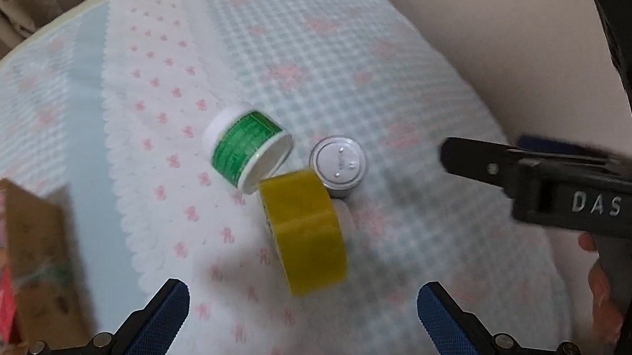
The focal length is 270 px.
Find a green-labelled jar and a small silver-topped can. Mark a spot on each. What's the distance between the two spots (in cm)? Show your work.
Green-labelled jar: at (247, 147), depth ≈ 21.2 cm
Small silver-topped can: at (339, 162), depth ≈ 23.8 cm
Offset in the image plane ≈ 7.7 cm
Depth offset = 23.8 - 21.2 = 2.6 cm
Total distance = sqrt(offset in the image plane^2 + depth offset^2) = sqrt(7.7^2 + 2.6^2) = 8.1 cm
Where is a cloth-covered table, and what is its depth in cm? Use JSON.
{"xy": [394, 89], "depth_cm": 31.8}
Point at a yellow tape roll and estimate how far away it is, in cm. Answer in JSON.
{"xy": [305, 231], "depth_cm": 16.7}
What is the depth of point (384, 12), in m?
0.387
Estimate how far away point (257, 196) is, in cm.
26.1
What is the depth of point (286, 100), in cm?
29.3
